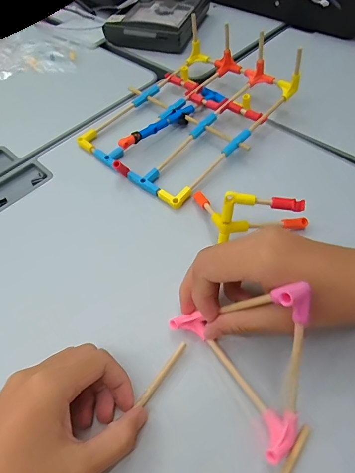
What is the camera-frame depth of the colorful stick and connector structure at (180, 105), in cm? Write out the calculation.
Edge pixels: (263, 32), (127, 178)
Real span across the view ≈ 22.5 cm
Apparent span = sqrt((263 - 127)^2 + (178 - 32)^2) = 200 px
Focal length ≈ 350 px
Depth = focal length * real span / apparent span = 350 * 22.5 / 200 = 39.4 cm
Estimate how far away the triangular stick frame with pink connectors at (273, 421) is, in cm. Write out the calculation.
Edge pixels: (286, 284), (285, 472)
Real span across the view ≈ 13.1 cm
Apparent span = sqrt((286 - 285)^2 + (472 - 284)^2) = 188 px
Depth = focal length * real span / apparent span = 350 * 13.1 / 188 = 24.4 cm
